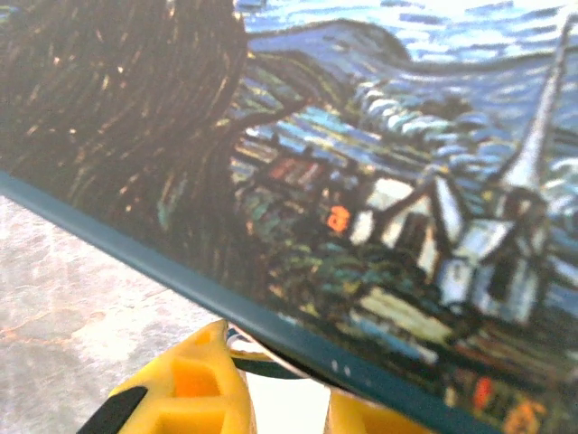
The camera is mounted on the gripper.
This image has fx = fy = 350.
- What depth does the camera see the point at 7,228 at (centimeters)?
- 19.9 centimeters
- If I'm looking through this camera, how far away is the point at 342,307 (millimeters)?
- 65 millimeters
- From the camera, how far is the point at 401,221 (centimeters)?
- 6.6 centimeters
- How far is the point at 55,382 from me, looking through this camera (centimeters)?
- 18.6 centimeters
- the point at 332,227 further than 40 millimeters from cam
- Yes
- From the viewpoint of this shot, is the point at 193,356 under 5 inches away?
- Yes
